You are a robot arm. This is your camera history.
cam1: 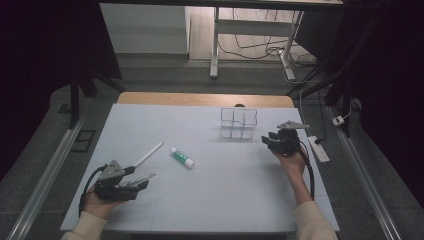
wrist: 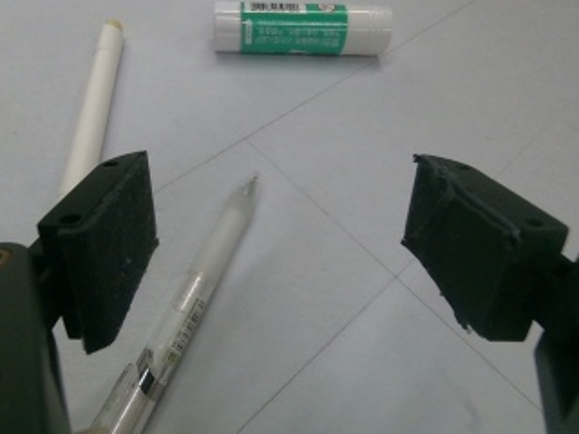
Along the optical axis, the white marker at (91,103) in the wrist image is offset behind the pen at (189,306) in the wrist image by four centimetres.
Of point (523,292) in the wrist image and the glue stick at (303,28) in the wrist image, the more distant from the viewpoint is the glue stick at (303,28) in the wrist image.
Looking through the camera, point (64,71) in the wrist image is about twenty centimetres away.
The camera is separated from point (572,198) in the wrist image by twenty centimetres.
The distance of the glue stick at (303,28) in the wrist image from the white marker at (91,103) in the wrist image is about eleven centimetres.
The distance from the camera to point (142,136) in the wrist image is eighteen centimetres.
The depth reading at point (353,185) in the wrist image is eighteen centimetres.
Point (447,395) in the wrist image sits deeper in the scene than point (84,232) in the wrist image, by seven centimetres.
